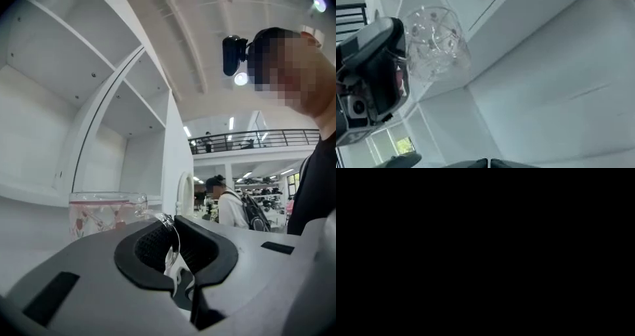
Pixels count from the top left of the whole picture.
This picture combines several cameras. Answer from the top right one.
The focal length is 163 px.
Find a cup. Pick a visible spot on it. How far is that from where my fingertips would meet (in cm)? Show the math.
Where the fingertips would meet: pixel (481, 160), depth ≈ 10.7 cm
Cup: pixel (433, 38), depth ≈ 20.1 cm
Forward = object depth - fingertip depth = 20.1 - 10.7 = 9.4 cm
Right of the fingertips ≈ -6.8 cm
Down from the fingertips ≈ -11.1 cm
Total distance = √(forward² + right² + down²) = √(9.4² + (-6.8)² + (-11.1)²) = 16.1 cm
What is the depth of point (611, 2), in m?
0.32
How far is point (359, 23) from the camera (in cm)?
220.6
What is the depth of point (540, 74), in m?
0.51
